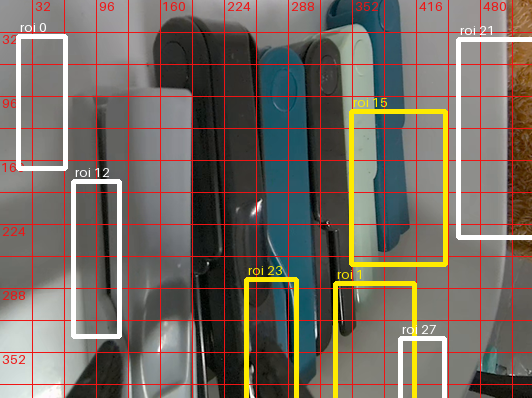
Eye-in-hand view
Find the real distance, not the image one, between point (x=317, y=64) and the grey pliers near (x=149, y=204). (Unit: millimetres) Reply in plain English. ~95 mm
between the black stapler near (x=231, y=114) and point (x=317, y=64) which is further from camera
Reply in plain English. It would be point (x=317, y=64).
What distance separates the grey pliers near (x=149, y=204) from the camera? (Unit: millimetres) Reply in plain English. It's 83 mm away.
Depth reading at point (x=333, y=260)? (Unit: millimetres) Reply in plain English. That's 178 mm.
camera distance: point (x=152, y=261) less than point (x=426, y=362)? yes
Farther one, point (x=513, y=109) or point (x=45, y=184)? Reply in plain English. Point (x=513, y=109) sits farther back.
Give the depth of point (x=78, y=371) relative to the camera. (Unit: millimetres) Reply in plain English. I'd say 109 mm.
